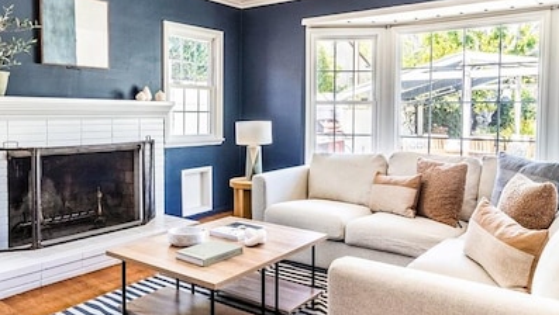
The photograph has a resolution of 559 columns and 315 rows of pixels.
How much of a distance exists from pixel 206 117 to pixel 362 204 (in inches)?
89.2

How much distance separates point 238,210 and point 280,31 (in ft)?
6.71

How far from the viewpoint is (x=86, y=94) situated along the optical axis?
4.22 metres

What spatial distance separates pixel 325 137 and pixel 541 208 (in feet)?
9.77

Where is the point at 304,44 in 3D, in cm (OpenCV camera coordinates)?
(27, -120, 515)

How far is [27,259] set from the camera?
3.42 m

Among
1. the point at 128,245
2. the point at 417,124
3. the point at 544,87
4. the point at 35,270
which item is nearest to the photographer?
the point at 128,245

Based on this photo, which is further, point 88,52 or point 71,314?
point 88,52

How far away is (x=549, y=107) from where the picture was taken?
3.94 meters

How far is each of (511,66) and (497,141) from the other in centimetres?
65

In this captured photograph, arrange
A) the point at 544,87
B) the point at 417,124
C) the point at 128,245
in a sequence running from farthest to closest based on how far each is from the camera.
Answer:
the point at 417,124 → the point at 544,87 → the point at 128,245

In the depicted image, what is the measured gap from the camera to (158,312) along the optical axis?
8.67ft

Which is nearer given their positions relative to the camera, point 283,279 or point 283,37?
point 283,279

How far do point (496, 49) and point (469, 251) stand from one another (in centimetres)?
249

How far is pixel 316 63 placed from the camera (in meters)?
5.15

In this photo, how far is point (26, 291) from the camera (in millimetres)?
3253

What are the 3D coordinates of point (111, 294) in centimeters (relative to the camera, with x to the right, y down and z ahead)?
(-112, 92, 322)

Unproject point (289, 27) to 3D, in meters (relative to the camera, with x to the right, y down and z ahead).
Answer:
(0.11, -1.40, 5.26)

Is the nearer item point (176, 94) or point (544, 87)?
point (544, 87)

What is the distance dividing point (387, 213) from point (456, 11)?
6.60ft

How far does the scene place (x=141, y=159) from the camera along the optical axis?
14.7 feet

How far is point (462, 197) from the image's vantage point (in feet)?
11.2

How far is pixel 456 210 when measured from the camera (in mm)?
3378
